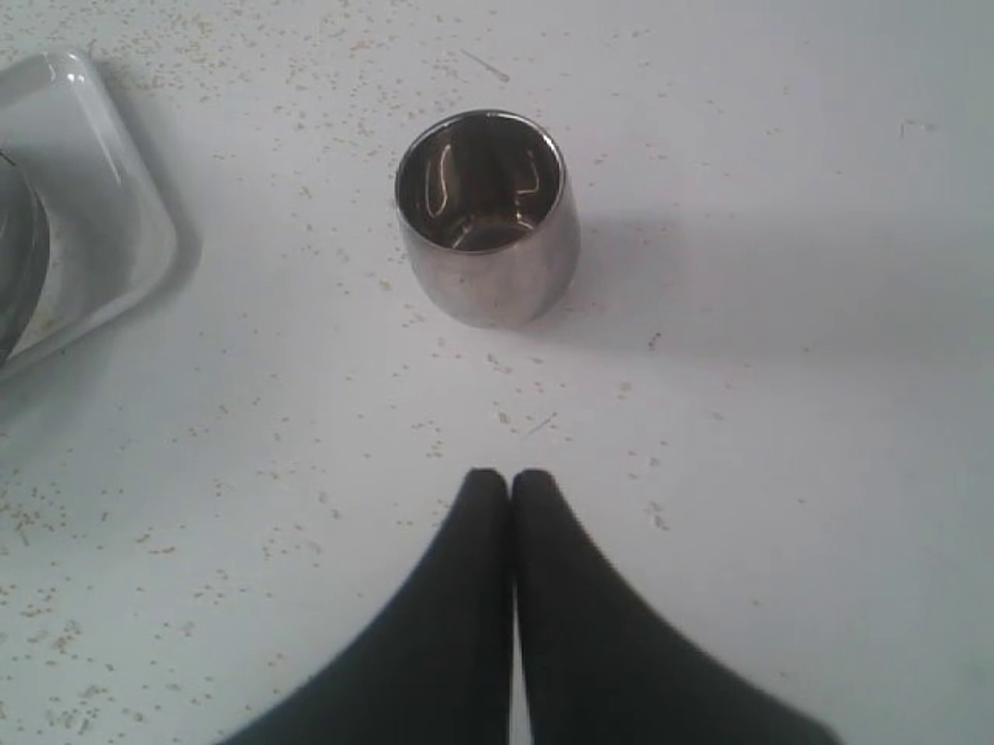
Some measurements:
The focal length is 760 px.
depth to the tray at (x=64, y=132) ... 44.2 cm.
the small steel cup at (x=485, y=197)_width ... 6.9 cm.
